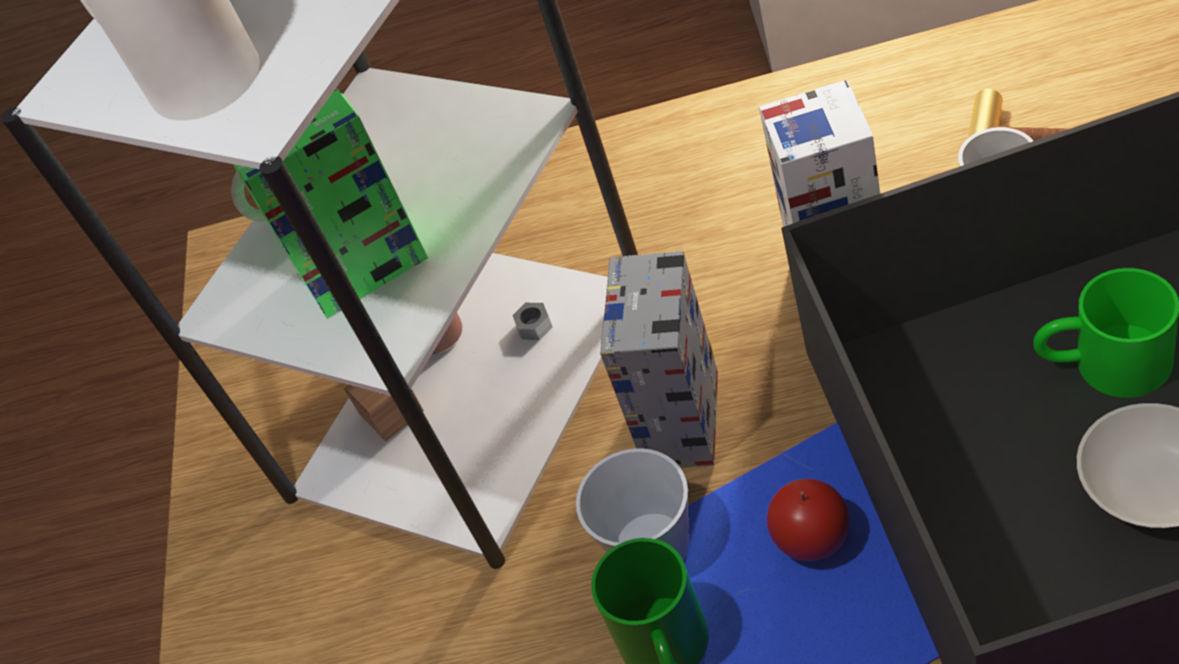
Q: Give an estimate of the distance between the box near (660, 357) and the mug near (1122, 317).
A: 0.41 m
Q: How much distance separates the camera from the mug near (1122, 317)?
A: 1.26 m
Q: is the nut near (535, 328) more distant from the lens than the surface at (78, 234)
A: no
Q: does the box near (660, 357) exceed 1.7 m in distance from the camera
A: no
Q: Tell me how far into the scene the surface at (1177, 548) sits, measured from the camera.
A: 1.13 m
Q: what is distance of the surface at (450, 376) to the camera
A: 1.41 m
